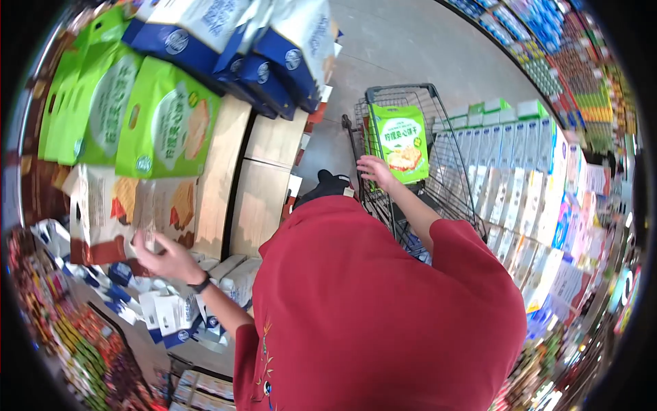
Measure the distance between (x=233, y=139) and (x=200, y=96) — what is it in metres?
0.20

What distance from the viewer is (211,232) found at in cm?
68.5

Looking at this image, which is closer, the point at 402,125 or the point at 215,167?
the point at 215,167

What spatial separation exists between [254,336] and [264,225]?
0.53m

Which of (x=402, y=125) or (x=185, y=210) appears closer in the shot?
(x=185, y=210)

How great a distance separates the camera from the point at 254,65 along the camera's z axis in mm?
377

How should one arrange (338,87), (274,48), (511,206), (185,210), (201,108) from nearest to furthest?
(274,48) → (201,108) → (185,210) → (511,206) → (338,87)

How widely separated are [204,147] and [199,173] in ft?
0.30

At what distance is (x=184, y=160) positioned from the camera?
1.657ft

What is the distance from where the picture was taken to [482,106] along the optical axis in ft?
3.26

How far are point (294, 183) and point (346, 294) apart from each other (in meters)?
0.64

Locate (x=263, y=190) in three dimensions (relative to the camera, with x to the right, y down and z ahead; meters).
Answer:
(-0.252, -0.049, 0.816)

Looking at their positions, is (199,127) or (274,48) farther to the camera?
(199,127)

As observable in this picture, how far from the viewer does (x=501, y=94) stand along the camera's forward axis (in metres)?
1.53

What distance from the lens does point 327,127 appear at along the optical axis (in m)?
1.57

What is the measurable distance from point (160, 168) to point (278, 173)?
1.525 ft

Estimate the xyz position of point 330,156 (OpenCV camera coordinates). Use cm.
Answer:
(2.8, -35.5, 159.4)

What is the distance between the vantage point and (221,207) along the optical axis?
26.71 inches

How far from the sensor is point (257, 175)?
803mm

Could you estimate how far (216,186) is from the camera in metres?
0.66

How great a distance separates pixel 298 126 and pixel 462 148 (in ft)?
3.58

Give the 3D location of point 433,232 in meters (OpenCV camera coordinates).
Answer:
(0.200, 0.056, 0.356)

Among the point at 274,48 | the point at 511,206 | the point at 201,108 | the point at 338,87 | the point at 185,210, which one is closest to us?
the point at 274,48
